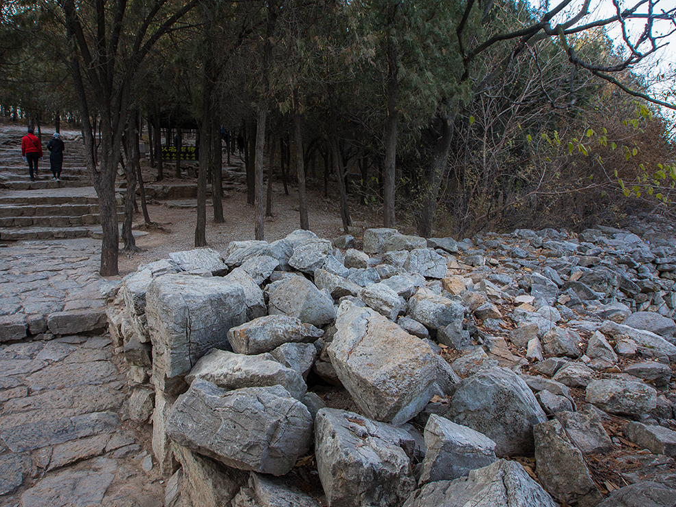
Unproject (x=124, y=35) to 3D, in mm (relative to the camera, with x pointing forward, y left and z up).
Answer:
(6826, 3403, 3466)

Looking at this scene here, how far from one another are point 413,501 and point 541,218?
9.46m

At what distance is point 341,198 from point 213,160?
3.67 meters

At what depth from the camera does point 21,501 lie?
289 centimetres

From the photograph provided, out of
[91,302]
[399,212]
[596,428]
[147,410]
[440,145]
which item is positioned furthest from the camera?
[399,212]

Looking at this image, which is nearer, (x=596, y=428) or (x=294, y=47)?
(x=596, y=428)

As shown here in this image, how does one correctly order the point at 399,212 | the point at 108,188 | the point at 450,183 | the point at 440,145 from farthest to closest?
the point at 399,212 → the point at 450,183 → the point at 440,145 → the point at 108,188

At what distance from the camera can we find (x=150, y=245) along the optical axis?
939 cm

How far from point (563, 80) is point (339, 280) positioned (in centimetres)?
846

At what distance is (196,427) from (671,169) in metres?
6.38

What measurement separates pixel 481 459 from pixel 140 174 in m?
10.8

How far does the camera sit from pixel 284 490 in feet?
7.17

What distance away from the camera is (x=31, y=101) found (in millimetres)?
7667

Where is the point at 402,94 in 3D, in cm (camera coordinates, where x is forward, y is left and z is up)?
(830, -117, 293)

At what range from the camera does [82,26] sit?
6443mm

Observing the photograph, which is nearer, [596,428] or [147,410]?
[596,428]

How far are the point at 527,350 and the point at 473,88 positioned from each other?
678cm

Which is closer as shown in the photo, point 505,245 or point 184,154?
point 505,245

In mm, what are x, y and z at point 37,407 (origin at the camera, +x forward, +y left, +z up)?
(3830, 2598, -1328)

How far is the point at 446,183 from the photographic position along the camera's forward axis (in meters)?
10.1

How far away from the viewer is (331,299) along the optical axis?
3.51m

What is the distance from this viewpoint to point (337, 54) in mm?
6482

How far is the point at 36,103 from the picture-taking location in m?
8.01
